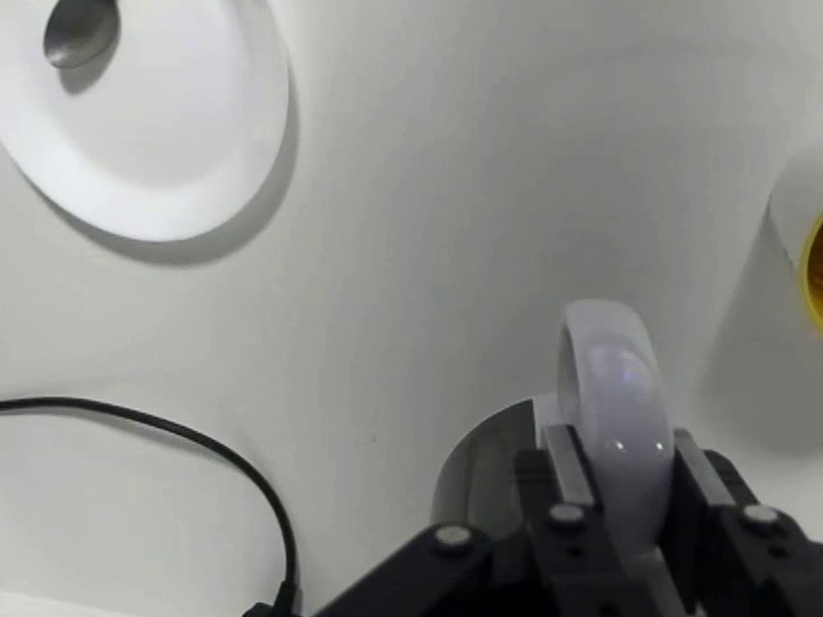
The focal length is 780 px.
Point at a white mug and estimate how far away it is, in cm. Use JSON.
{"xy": [609, 382], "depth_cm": 16.2}
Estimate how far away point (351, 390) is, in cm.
48.6
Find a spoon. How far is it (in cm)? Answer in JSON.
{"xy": [79, 34], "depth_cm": 40.9}
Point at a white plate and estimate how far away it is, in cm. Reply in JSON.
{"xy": [146, 143], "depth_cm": 43.9}
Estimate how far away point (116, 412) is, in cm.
51.6
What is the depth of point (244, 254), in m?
0.460
